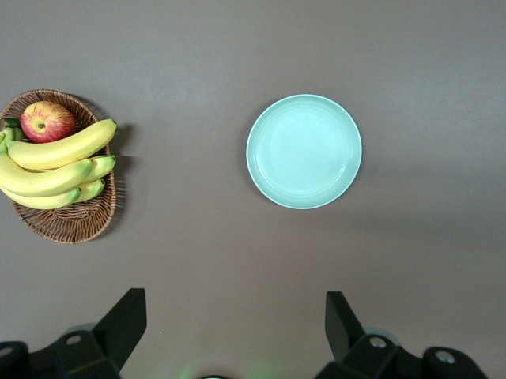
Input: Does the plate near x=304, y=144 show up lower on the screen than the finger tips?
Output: No
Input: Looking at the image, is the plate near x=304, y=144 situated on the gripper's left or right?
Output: Right
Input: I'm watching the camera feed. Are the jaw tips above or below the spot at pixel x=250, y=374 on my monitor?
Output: Above
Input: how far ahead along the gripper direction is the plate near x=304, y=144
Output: 39.3 centimeters
